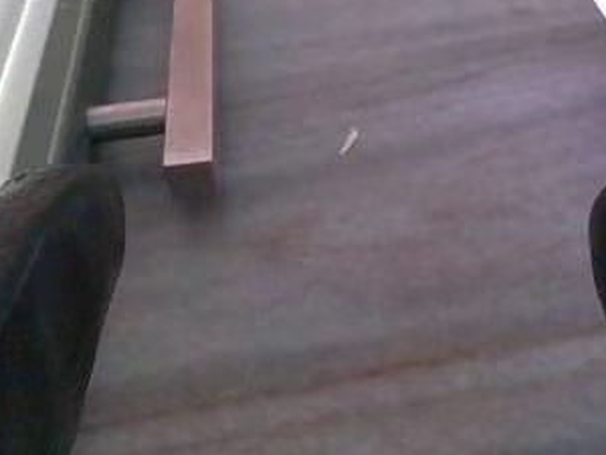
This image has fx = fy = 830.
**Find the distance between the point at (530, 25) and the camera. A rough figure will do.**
22 cm

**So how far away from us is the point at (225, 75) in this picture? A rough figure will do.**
21 cm

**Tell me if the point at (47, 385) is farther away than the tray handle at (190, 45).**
no

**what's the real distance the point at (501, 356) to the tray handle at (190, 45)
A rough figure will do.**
11 cm

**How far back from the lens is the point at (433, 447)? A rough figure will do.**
13 cm

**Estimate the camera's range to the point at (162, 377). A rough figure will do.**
15 cm

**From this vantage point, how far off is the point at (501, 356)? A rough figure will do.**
14 cm

